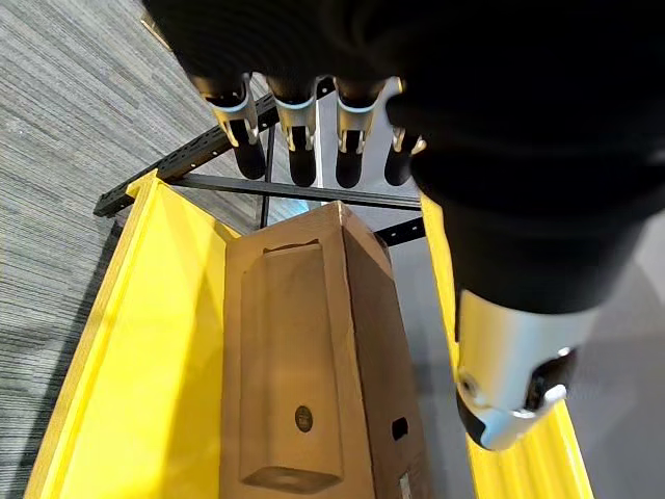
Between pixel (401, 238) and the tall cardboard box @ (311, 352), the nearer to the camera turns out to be the tall cardboard box @ (311, 352).
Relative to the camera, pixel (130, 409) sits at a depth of 15.4 in.
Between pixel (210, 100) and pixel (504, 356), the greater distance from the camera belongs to pixel (210, 100).
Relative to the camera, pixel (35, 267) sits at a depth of 19.5 in.
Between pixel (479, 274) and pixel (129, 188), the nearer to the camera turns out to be pixel (479, 274).
